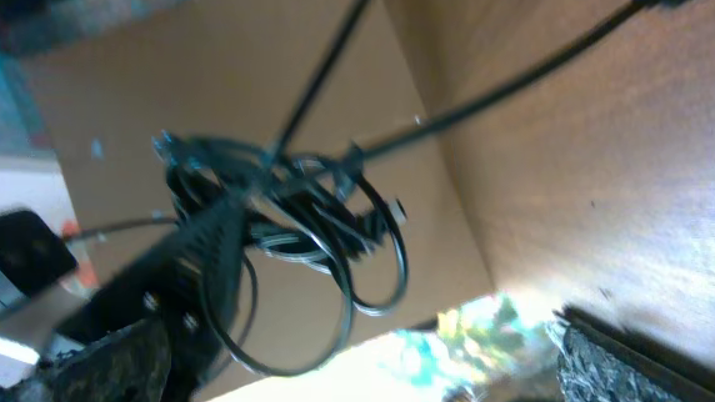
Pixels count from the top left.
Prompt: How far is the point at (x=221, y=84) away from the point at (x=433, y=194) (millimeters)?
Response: 501 mm

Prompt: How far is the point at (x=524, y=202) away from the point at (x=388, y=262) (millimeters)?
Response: 402 mm

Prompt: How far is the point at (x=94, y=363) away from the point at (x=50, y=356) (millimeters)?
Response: 127 mm

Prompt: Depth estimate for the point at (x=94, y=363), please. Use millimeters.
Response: 72 mm

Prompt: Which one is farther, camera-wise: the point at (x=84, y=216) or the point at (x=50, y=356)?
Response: the point at (x=84, y=216)

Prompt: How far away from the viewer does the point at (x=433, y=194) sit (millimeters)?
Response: 857 mm

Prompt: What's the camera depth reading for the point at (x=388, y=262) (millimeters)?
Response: 860 mm

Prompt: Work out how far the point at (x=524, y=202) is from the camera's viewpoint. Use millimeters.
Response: 509 mm

